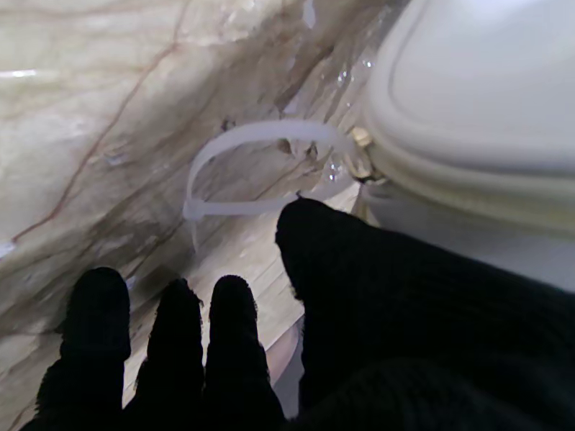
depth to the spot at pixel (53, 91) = 7.0 centimetres
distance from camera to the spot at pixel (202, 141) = 12.2 centimetres
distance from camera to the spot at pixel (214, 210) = 15.2 centimetres
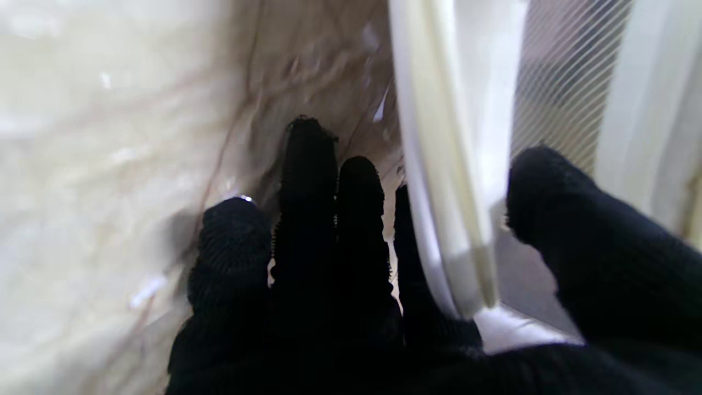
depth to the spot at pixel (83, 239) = 7.0 centimetres
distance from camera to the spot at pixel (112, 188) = 7.0 centimetres
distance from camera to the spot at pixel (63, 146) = 6.0 centimetres
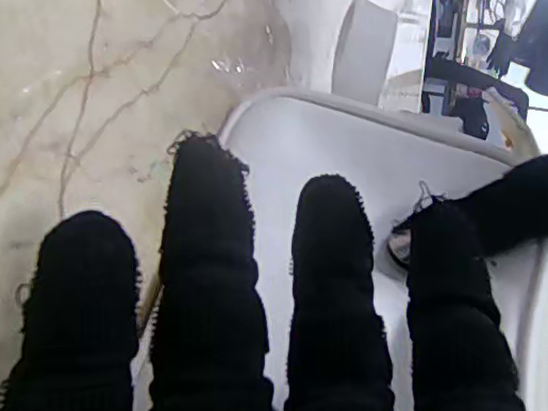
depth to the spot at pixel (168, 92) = 18.8 centimetres
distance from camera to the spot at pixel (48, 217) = 14.3 centimetres
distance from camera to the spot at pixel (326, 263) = 11.1 centimetres
